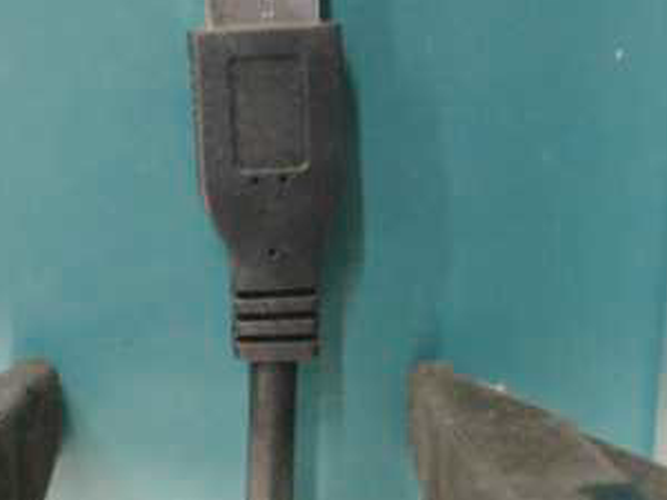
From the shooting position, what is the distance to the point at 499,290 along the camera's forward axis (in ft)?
0.526

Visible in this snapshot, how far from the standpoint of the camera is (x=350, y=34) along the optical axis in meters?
0.152

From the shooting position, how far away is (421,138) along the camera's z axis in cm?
15.5

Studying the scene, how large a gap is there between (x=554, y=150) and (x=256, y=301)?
0.036m

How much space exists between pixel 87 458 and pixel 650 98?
7.4 cm

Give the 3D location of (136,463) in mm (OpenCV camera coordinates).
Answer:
(-23, 25, 165)

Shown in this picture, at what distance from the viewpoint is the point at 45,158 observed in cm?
15.4

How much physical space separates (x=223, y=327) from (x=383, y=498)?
0.028m

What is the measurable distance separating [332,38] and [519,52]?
2.3 centimetres

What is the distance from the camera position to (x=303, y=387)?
164 millimetres

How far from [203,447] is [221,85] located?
0.046 m

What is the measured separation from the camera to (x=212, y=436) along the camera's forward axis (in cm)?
16.4

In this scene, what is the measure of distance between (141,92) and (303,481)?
0.049 m

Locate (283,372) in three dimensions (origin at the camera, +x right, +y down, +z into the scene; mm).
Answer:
(-5, 13, 155)

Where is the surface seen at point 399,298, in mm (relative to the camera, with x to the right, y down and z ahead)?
(7, 5, 160)

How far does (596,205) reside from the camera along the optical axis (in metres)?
0.157

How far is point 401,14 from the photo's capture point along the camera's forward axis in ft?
0.497

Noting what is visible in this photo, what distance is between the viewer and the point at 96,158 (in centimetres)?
15.5
